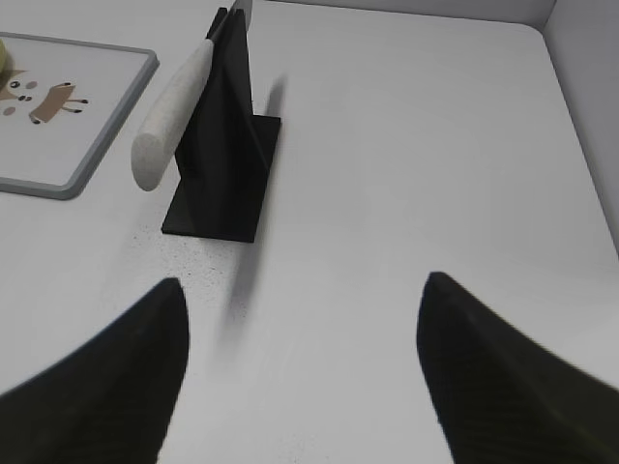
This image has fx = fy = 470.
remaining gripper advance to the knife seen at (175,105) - 182mm.
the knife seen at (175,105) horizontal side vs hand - Left.
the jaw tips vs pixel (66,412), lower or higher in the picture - Higher.
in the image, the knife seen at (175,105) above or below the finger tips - Above.
